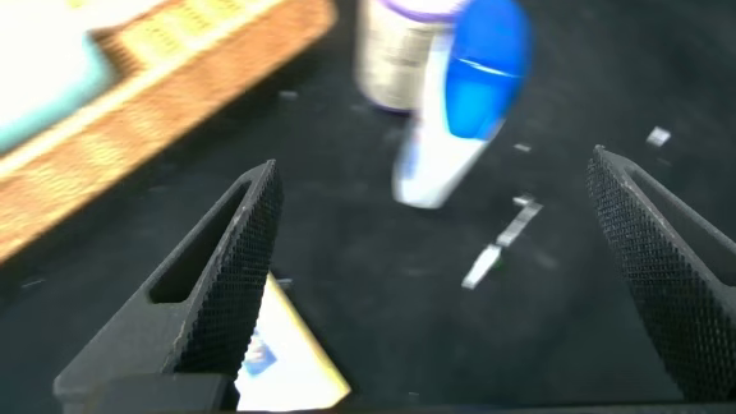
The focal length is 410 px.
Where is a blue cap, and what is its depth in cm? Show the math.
Location: (492, 32)
Edge pixels: (450, 60), (524, 73)
Apparent span = sqrt((524 - 450)**2 + (73 - 60)**2) = 75 px
True span ~ 3.0 cm
Distance from the camera = focal length * true span / apparent span = 410 * 3.0 / 75 = 16.4 cm
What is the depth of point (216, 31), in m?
0.26
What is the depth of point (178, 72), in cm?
25.5
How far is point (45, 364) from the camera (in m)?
0.24
